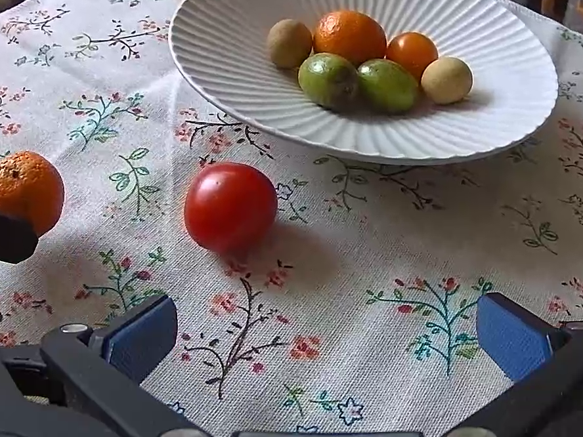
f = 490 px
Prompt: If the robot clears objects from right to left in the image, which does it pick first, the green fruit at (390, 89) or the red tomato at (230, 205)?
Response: The green fruit

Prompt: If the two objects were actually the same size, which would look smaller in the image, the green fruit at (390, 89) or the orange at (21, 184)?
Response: The green fruit

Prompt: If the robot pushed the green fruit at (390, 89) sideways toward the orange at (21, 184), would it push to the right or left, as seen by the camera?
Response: Left

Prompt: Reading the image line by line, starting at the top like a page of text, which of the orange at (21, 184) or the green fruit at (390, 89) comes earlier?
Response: The green fruit

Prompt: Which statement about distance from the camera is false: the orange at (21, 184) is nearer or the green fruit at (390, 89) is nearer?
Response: The green fruit is nearer

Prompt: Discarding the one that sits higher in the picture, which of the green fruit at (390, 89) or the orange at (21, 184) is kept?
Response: The orange

